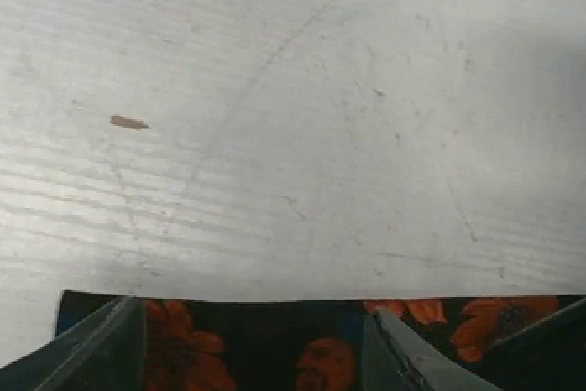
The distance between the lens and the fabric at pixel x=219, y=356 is 20.0 cm.
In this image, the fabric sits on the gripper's left.
